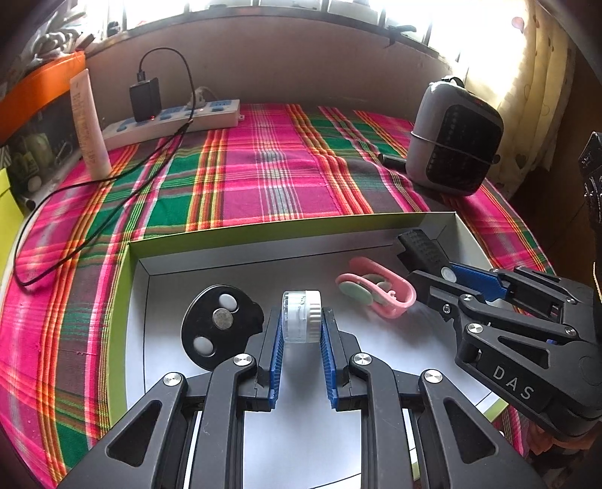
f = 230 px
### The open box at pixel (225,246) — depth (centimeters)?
13.2 centimeters

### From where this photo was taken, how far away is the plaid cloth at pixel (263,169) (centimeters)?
22.1 centimeters

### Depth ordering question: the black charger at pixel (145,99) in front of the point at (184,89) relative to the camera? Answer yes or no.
yes

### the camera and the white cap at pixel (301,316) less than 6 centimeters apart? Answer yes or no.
no

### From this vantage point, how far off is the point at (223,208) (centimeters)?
18.0 centimeters

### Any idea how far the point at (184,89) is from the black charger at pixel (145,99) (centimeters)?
14.2 centimeters

